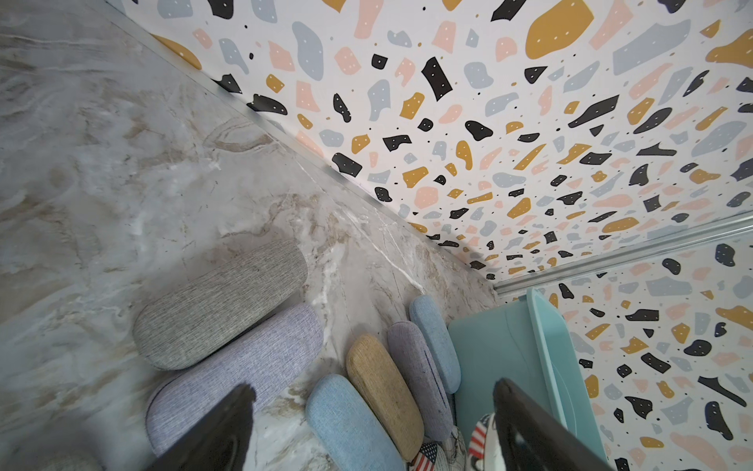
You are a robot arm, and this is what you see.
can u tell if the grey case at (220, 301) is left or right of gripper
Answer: Left
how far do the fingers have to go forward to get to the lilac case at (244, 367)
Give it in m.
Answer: Approximately 0.095 meters
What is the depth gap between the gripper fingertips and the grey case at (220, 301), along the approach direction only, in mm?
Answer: Approximately 120 millimeters
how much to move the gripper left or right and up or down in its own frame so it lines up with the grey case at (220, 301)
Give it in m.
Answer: Left: 0.130 meters and down: 0.054 meters
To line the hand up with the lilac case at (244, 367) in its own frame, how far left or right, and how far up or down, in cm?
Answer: Left: 10.9 centimeters and down: 10.0 centimeters
